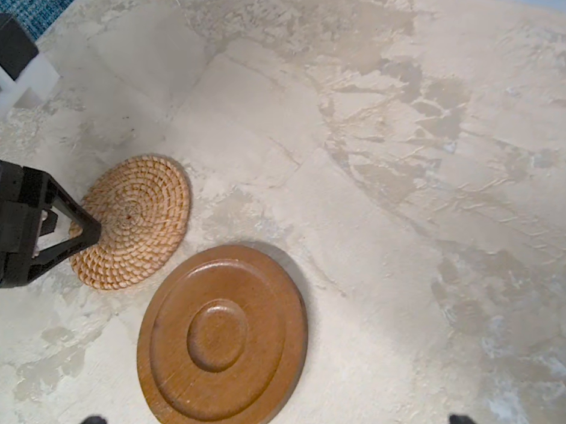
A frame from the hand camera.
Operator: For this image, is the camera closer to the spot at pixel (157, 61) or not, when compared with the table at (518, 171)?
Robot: No.
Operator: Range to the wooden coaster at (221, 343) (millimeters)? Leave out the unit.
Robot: 248
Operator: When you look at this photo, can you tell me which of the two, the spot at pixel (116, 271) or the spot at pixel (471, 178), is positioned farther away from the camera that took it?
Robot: spot at pixel (116, 271)
